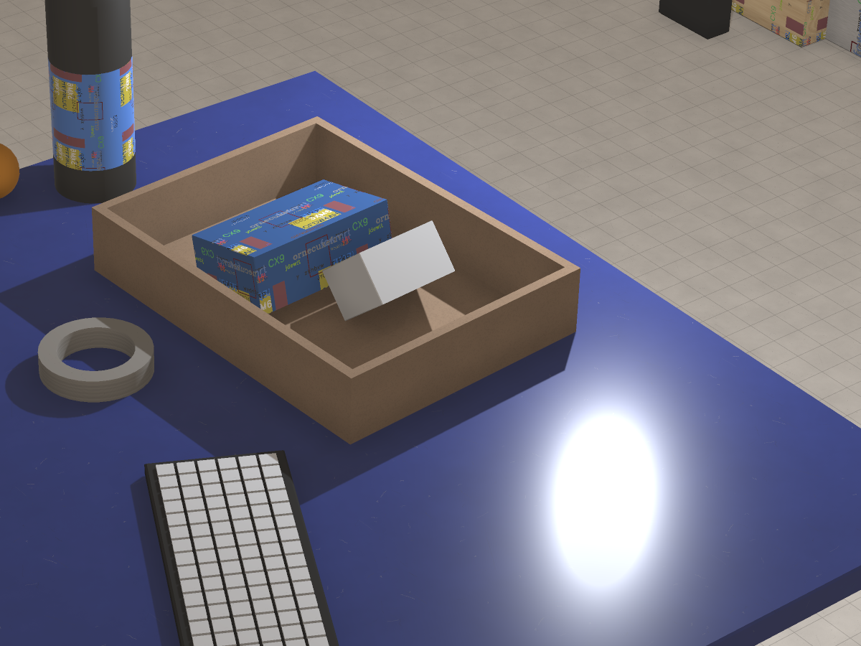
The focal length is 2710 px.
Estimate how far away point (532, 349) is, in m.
2.672
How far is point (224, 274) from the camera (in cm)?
269.8
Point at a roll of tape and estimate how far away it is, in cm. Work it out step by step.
Position in the image: (100, 380)
Opposite edges: (38, 359), (153, 359)
Size in pixels = 153 - 38 = 115 px
Actual size ≈ 11.0 cm
Distance = focal length · actual size / size in pixels = 2710 · 11.0 / 115 = 259.2 cm
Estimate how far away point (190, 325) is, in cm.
267.7
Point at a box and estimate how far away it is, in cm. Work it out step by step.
Position in the image: (291, 242)
Opposite edges: (217, 279), (387, 207)
Size in pixels = √((387 - 217)² + (279 - 207)²) = 185 px
Actual size ≈ 19.0 cm
Distance = focal length · actual size / size in pixels = 2710 · 19.0 / 185 = 278.3 cm
